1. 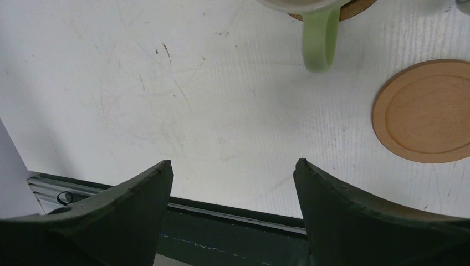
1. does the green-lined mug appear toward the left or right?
right
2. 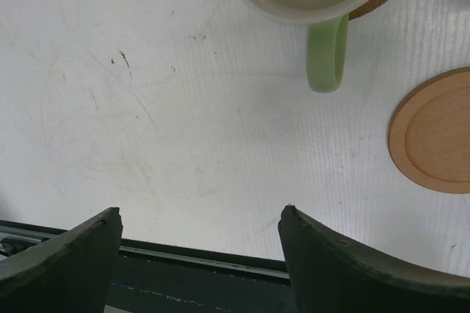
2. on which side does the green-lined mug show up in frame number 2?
right
